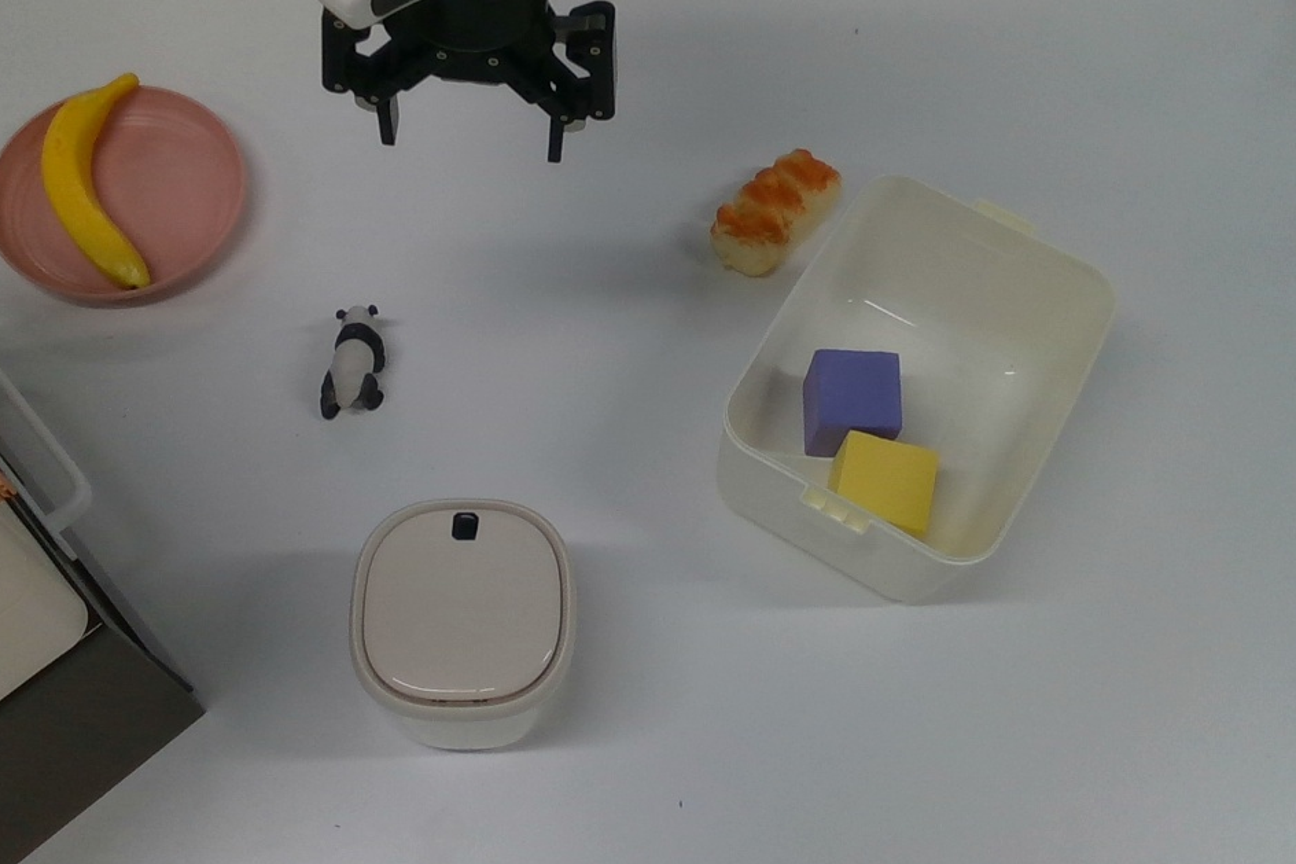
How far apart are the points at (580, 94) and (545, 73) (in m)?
0.023
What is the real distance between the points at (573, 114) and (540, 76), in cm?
3.2
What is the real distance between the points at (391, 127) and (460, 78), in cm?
6.8
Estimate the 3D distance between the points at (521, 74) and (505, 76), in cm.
0.8
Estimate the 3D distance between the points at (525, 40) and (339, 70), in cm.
10.0
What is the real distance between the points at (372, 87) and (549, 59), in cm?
9.3
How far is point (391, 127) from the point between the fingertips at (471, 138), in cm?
4.5
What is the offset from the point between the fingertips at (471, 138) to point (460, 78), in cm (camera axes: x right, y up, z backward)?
0.0, 1.6, 6.3
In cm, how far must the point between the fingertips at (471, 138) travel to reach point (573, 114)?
6.8
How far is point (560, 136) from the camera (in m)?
0.670
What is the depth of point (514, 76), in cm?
61.2
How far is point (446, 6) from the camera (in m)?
0.543
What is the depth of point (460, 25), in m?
0.552
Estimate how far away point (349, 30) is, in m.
0.597
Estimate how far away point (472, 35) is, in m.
0.558
